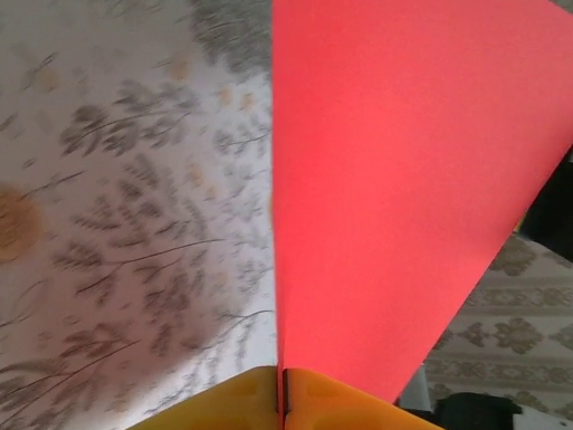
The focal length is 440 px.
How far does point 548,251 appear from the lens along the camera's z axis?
657 mm

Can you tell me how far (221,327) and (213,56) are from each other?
0.587 ft

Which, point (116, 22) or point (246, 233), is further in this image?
point (246, 233)

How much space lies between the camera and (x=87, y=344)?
0.606ft

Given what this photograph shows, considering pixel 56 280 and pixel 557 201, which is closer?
pixel 56 280

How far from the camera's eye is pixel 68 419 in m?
0.173

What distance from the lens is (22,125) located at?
0.170 metres

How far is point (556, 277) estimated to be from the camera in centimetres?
66.4

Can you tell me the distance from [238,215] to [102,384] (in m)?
0.144

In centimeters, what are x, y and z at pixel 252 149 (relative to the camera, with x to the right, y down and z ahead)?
(-2.5, -4.9, 32.6)

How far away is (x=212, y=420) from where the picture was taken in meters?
0.068

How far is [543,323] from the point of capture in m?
0.690

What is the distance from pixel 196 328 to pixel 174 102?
132 mm

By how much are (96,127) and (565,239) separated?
23.9 cm

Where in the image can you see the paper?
(404, 152)

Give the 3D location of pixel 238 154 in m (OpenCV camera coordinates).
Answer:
(-0.034, -0.042, 0.308)

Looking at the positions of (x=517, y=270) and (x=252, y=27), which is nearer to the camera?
(x=252, y=27)

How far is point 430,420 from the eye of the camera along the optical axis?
1.504 feet
